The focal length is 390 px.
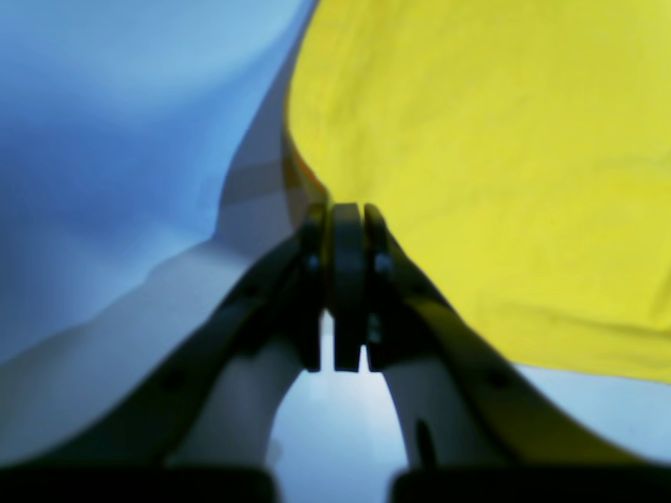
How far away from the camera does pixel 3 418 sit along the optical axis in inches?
5.54

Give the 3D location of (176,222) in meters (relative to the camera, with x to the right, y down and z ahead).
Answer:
(-0.065, -0.012, 0.159)

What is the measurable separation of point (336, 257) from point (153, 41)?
125 mm

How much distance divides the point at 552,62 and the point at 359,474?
25.0 cm

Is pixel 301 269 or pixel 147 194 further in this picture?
pixel 147 194

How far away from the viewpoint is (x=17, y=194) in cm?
13.9

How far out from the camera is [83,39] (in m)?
0.144

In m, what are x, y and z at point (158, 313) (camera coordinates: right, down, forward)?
(-0.071, 0.025, 0.158)

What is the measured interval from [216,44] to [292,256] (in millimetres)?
117

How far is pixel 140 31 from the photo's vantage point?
152mm

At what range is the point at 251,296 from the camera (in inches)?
3.25

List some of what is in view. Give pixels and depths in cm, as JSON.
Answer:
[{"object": "t-shirt", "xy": [519, 170], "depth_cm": 21.8}]

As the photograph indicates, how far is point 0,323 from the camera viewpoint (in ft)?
0.456

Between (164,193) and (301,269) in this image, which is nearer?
(301,269)

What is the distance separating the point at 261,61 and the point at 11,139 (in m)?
0.099

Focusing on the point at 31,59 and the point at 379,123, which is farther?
the point at 379,123

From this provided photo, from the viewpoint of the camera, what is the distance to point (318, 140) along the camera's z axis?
0.181 metres

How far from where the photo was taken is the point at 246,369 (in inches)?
2.86
